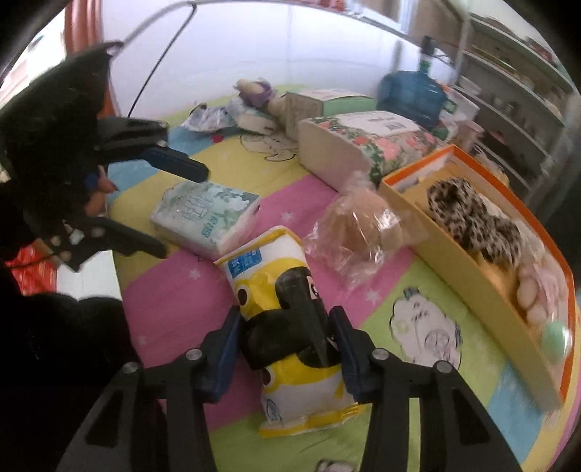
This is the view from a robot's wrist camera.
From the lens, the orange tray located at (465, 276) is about 4.7 inches away.
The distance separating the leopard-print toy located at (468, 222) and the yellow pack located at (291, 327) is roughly 6.5 inches.
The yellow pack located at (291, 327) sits 3.6 inches from the camera.
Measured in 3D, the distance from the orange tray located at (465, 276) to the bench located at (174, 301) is 7.9 inches.
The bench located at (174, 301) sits 5.2 inches from the camera.
